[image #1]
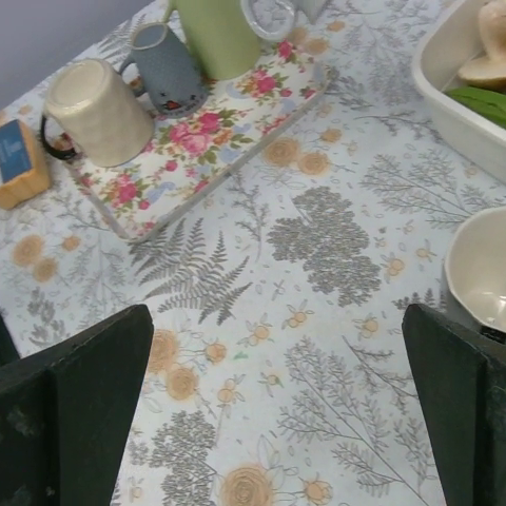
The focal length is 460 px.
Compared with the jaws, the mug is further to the left in the image.
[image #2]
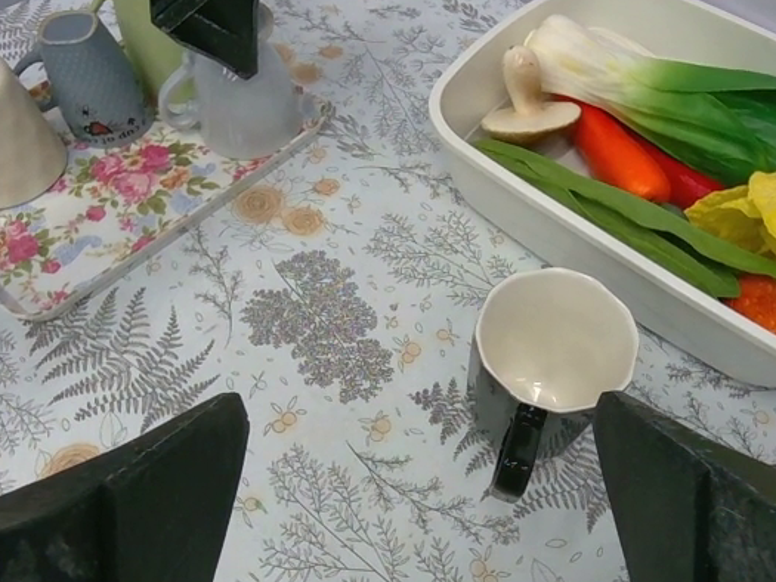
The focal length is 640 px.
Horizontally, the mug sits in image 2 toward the right.
